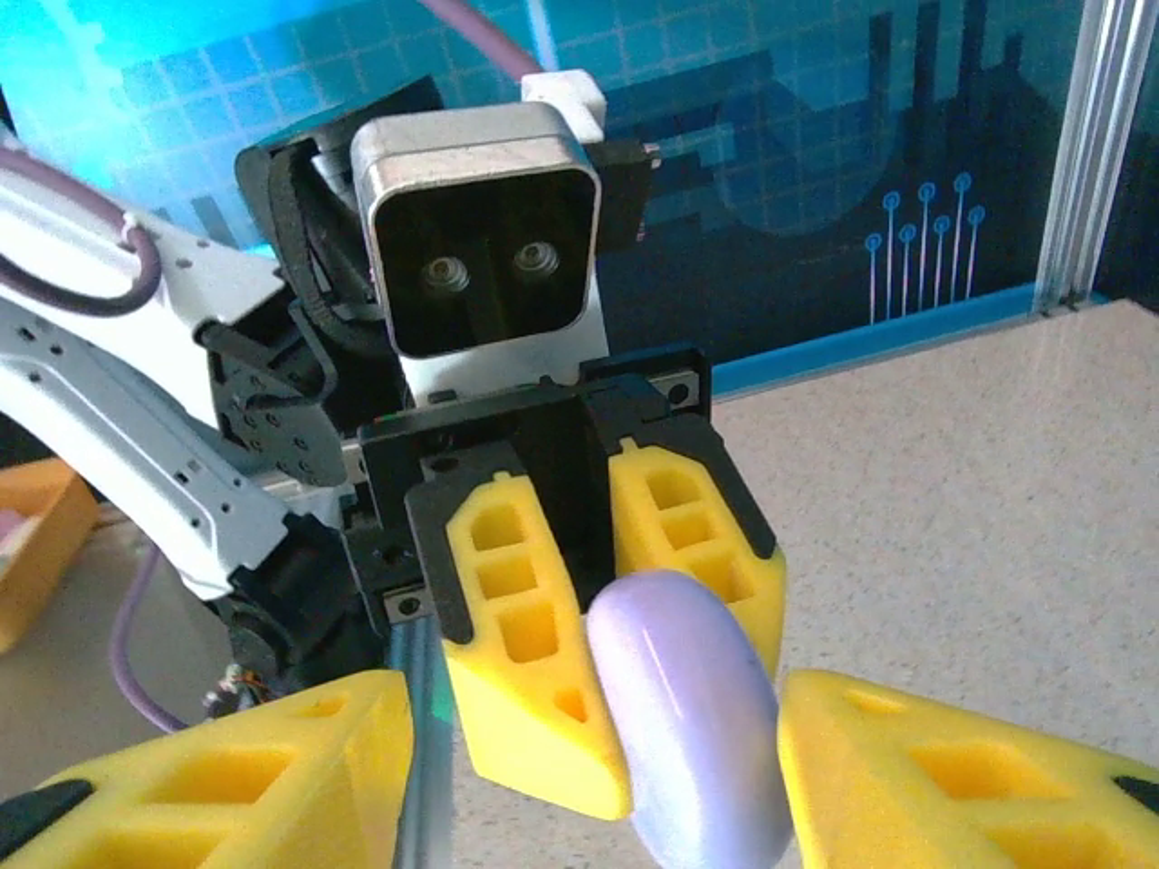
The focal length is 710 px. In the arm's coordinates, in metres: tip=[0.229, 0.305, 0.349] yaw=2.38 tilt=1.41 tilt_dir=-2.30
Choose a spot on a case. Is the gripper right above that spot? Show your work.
Case: pixel (689, 725)
Where the gripper would land: (624, 801)
Error right in the picture ≈ 0.012 m
Error up in the picture ≈ 0.002 m
Picture right, in the arm's axes = (cos(yaw), sin(yaw)) = (cos(2.38), sin(2.38)) = (-0.724, 0.690)
Picture up, in the arm's axes = (-sin(yaw), cos(yaw)) = (-0.690, -0.724)
Move = error right × picture right + error up × picture up = 0.012 × (-0.724, 0.690) + 0.002 × (-0.690, -0.724) = (-0.010, 0.007) m
Goal = tip + move = (0.229, 0.305) + (-0.010, 0.007) = (0.219, 0.312) m
Distance to move = √((-0.010)² + 0.007²) = 0.012 m
Lined up (within 0.02 m)? 0.012 < 0.02, so yes
